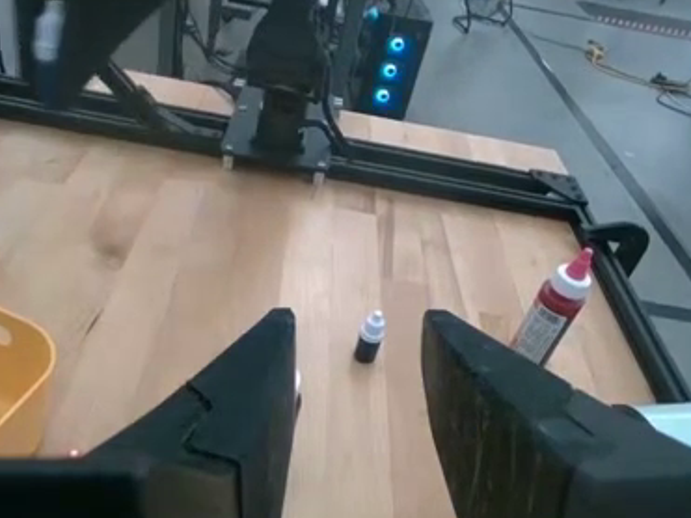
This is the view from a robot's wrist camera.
**Question:** In the actual world, the spot at column 274, row 101 is how far from the spot at column 129, row 30? Use a full sentence.
**Answer:** Going straight from the spot at column 274, row 101 to the spot at column 129, row 30 covers 0.409 meters.

**Question:** Now find how far the spot at column 405, row 444 is from the spot at column 630, row 205. Use a full sentence.
**Answer:** The spot at column 405, row 444 lies at a distance from the spot at column 630, row 205 of about 2.624 meters.

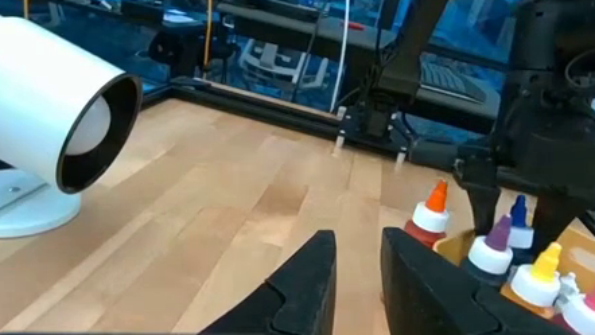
**Question:** In the actual world, the spot at column 343, row 88 is how far from the spot at column 224, row 323? Use a full sentence.
**Answer:** Going straight from the spot at column 343, row 88 to the spot at column 224, row 323 covers 1.032 meters.

**Question:** Now find how far the spot at column 509, row 151 is from the spot at column 501, row 221. Use a full sentence.
**Answer:** The spot at column 509, row 151 lies at a distance from the spot at column 501, row 221 of about 0.053 meters.

